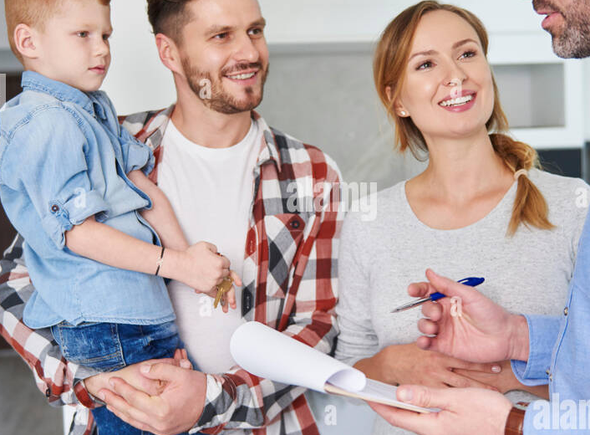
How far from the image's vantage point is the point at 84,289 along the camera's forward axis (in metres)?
1.37

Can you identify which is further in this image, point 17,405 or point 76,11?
point 17,405

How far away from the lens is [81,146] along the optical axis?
1.34 metres

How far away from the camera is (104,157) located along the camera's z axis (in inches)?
54.9

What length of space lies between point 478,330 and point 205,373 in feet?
1.60

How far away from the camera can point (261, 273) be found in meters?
1.55

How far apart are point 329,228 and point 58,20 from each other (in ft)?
2.07

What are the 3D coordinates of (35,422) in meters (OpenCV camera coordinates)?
(-1.66, 1.31, 5.22)

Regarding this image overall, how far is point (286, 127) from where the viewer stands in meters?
3.53

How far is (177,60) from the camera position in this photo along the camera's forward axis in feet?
5.04

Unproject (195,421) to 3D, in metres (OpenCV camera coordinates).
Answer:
(-0.17, 0.35, 1.37)

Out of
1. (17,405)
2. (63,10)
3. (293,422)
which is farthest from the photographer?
(17,405)

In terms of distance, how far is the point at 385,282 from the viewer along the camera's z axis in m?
1.51

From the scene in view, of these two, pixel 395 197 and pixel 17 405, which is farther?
pixel 17 405

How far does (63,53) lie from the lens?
138 cm

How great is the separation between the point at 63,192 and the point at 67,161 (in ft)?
0.16

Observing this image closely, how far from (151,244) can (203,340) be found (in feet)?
0.87

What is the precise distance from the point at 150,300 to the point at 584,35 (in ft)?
2.68

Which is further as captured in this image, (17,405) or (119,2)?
(17,405)

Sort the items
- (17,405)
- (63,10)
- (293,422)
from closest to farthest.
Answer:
(63,10) → (293,422) → (17,405)

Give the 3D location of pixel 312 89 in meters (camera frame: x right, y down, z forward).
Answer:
(0.08, -0.56, 3.53)

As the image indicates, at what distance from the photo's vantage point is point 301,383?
3.56 feet

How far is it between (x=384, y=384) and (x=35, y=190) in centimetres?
64
